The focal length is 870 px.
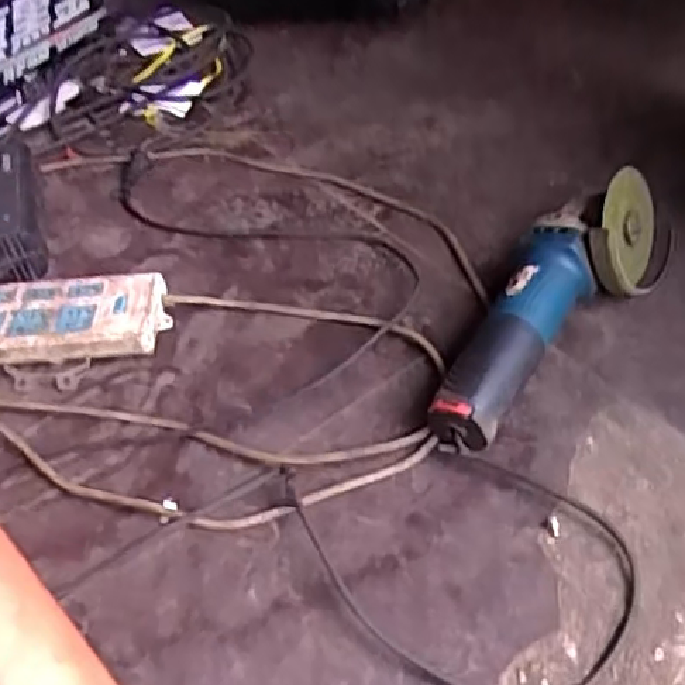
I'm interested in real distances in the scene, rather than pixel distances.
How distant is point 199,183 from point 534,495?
0.570 m

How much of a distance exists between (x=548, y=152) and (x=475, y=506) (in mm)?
575

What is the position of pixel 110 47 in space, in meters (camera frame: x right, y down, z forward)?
(-0.328, -0.419, 1.244)

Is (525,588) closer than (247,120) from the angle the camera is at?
Yes

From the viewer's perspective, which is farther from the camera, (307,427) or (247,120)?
(247,120)

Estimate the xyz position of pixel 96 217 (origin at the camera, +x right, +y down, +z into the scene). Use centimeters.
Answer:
(-27.5, -14.0, 98.9)

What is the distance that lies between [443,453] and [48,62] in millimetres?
815

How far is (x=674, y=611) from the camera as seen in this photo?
0.555 metres

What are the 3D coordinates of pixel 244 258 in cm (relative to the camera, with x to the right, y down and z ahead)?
(-10.1, -8.7, 90.1)

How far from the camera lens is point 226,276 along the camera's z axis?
0.878 m

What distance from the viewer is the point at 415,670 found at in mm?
558

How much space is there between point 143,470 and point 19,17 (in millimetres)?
680

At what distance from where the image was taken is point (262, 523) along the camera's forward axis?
0.650 meters

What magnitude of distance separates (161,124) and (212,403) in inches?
20.09

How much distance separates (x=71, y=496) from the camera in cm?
70.2

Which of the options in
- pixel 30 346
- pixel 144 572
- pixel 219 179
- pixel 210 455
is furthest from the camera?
pixel 219 179

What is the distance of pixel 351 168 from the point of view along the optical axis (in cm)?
106.0

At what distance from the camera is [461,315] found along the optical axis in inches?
30.85

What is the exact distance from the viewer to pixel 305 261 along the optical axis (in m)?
0.890

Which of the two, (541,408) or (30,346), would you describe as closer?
(541,408)

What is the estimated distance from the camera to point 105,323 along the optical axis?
0.791m

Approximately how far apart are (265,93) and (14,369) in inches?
21.07

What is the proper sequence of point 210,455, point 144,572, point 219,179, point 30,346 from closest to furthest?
point 144,572 → point 210,455 → point 30,346 → point 219,179
